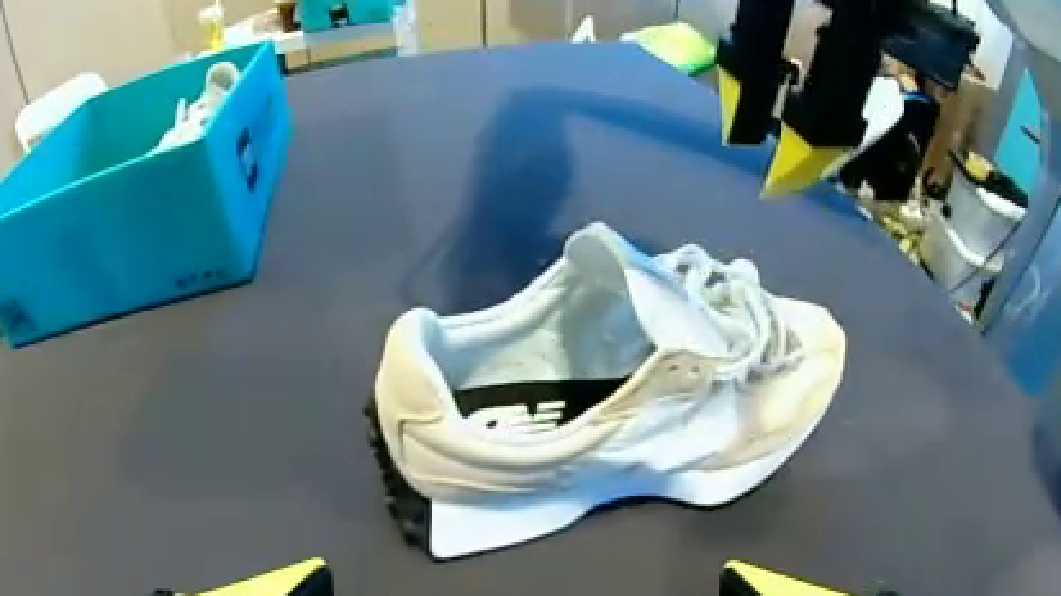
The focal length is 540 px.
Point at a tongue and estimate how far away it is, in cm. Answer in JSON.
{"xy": [599, 255], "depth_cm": 25.0}
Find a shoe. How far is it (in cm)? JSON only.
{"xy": [640, 376], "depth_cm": 21.3}
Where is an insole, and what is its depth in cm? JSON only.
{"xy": [509, 404], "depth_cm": 28.3}
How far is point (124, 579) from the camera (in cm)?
24.0
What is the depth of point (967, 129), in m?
1.75
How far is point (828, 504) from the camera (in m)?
0.29
